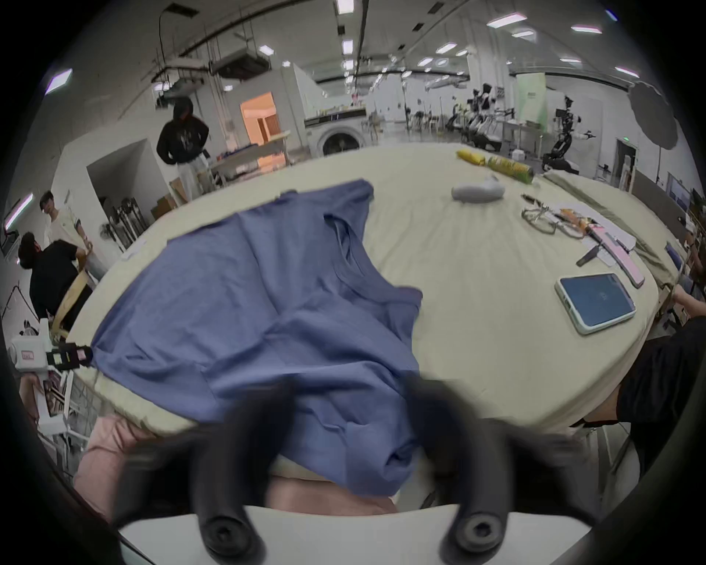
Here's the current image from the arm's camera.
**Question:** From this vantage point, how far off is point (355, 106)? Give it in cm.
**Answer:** Approximately 145.6 cm

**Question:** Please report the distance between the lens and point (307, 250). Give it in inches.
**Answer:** Approximately 11.7 in

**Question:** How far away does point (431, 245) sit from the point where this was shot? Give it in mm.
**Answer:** Approximately 266 mm

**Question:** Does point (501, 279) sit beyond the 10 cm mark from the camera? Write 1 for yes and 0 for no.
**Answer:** 1

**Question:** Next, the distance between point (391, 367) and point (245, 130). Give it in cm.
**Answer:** Approximately 771.8 cm

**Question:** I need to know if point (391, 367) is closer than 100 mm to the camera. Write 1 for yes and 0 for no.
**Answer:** 0

